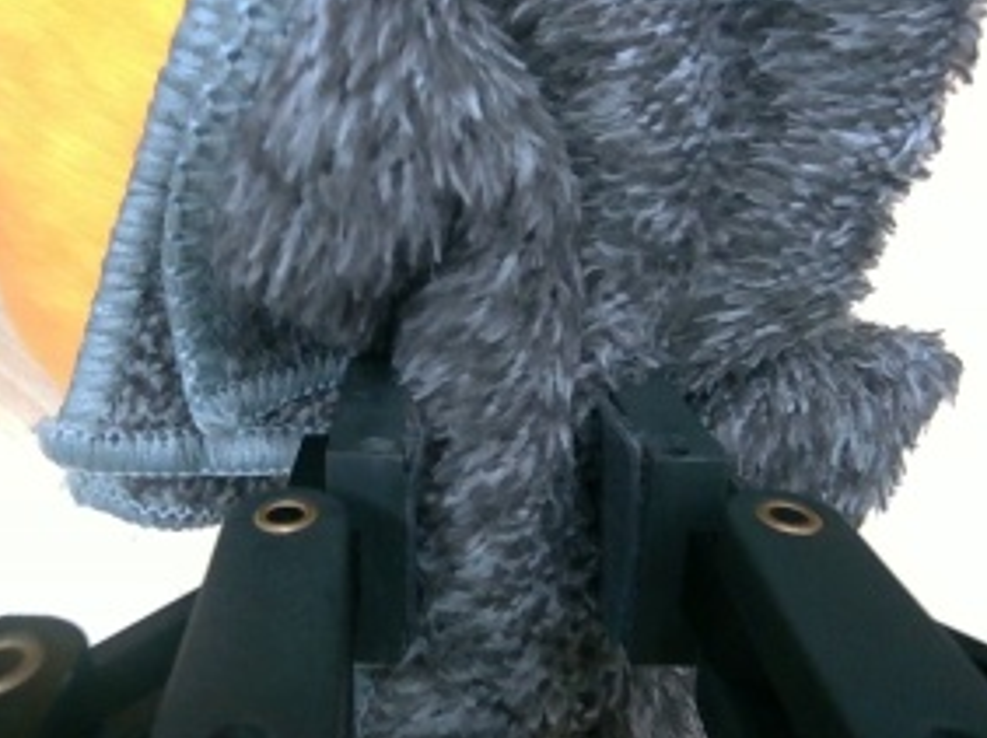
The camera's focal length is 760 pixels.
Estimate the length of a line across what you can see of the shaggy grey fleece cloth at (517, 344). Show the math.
Real size ≈ 10.5 cm
Edges: (85, 344), (939, 344)
Apparent size = 939 − 85 = 854 px
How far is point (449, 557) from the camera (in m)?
0.082
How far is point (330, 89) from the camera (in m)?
0.074
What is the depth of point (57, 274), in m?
0.131
